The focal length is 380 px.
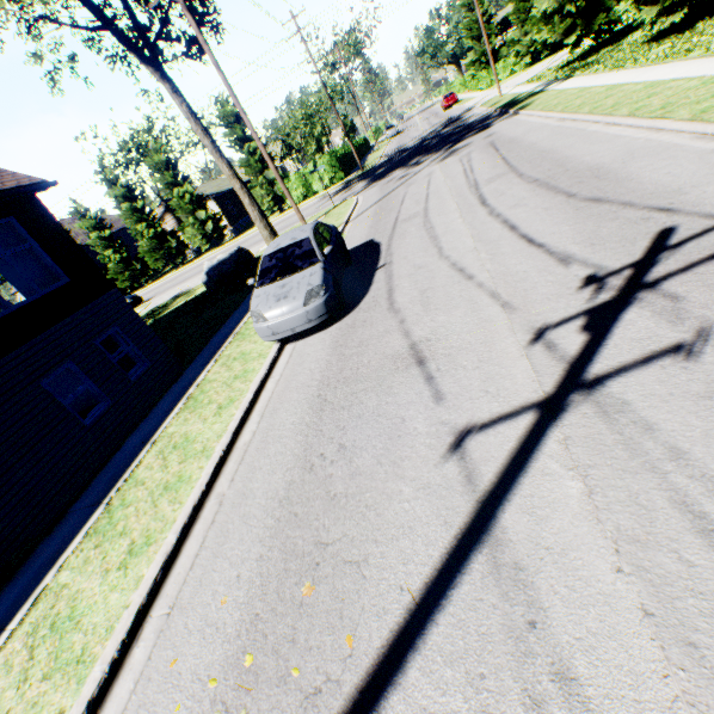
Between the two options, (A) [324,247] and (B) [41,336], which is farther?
(B) [41,336]

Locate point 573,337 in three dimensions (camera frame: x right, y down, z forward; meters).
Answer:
(2.43, -0.23, 4.28)

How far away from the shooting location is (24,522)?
28.3ft

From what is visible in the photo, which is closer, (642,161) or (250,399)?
(250,399)

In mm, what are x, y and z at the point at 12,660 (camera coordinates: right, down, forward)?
(-3748, 3298, 4235)

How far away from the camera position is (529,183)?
9.35m

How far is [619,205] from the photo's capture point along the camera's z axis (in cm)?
626

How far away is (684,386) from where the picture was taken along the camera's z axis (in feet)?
10.5

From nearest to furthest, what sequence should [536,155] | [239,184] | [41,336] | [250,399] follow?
1. [250,399]
2. [41,336]
3. [536,155]
4. [239,184]

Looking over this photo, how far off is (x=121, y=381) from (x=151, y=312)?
13.5 m

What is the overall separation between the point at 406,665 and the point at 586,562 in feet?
4.48

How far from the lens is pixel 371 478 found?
4035 millimetres

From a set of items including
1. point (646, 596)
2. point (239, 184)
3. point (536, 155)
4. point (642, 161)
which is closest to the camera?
point (646, 596)

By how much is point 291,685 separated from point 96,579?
329 centimetres

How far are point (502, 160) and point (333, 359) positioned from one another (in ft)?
33.8

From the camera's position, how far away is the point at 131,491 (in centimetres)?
604

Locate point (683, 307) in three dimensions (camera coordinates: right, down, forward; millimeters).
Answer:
(3325, -511, 3880)

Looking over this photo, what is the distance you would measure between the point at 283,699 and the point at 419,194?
14.8 metres

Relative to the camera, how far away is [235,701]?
2.91 meters

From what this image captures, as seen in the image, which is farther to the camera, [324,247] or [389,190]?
[389,190]

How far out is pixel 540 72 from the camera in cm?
3102

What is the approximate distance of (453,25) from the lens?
69139 mm

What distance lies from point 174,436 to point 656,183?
9.36 meters
